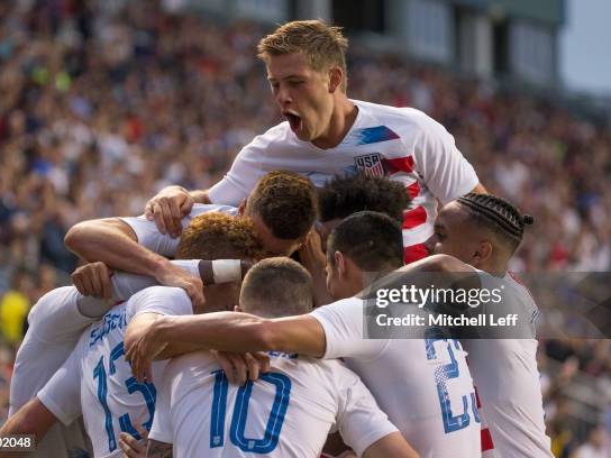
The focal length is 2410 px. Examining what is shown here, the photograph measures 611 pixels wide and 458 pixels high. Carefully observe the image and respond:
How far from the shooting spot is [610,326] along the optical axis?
14230 millimetres

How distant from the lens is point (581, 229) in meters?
41.4

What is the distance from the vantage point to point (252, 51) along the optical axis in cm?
4428

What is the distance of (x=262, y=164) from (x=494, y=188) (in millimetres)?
31249

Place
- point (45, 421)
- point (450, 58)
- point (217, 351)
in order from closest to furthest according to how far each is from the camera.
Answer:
point (217, 351), point (45, 421), point (450, 58)

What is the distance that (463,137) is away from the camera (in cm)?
4713

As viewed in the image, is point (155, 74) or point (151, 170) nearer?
point (151, 170)

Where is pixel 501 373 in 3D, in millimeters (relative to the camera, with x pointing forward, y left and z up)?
(9408, -766, -564)

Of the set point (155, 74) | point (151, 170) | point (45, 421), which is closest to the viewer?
point (45, 421)

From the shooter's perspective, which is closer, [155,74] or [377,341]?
[377,341]

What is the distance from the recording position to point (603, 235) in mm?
42072

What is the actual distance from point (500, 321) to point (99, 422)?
163cm

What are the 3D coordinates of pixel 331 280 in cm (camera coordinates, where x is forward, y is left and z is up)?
(880, -10, -19)

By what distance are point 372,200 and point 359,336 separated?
5.16 ft

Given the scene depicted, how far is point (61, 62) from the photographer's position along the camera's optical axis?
31697mm

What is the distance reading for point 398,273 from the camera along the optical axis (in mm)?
8813

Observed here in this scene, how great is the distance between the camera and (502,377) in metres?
9.41

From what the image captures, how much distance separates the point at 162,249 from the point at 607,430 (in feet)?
57.6

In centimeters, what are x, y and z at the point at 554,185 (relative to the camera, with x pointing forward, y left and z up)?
(4663, -482, 84)

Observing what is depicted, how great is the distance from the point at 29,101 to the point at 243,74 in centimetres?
1397

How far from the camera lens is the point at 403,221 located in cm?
1073

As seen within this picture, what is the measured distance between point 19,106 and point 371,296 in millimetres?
19308

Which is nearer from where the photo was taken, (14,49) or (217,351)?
(217,351)
